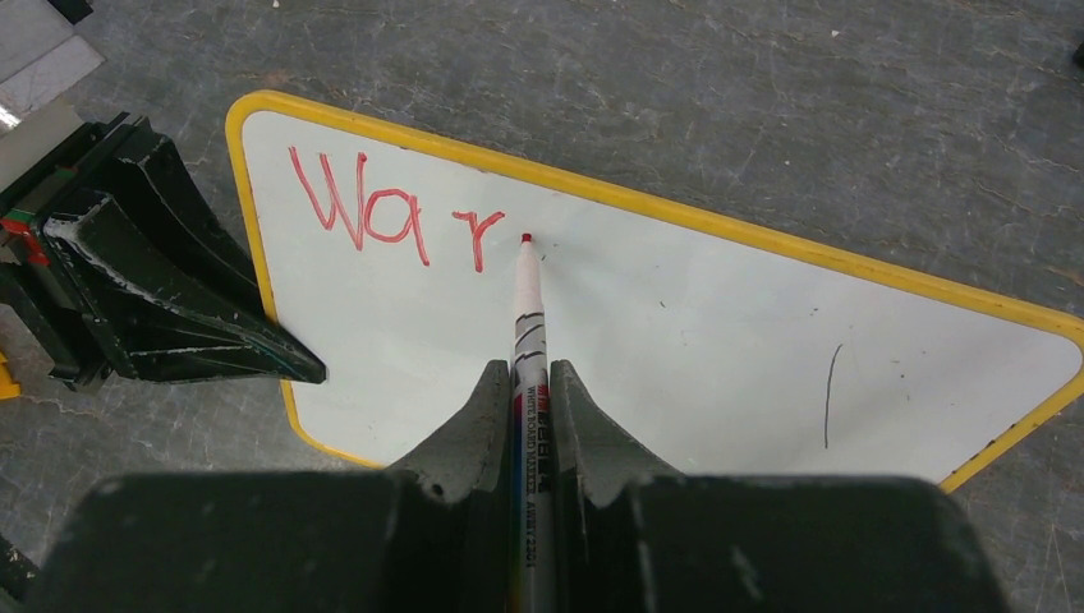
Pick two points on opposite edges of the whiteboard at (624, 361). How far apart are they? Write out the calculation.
Physical span ~ 29.7 cm
Opposite edges: (256, 260), (988, 462)
Apparent span = sqrt((988 - 256)**2 + (462 - 260)**2) = 759 px
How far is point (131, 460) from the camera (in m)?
0.34
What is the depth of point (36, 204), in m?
0.18
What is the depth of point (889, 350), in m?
0.18
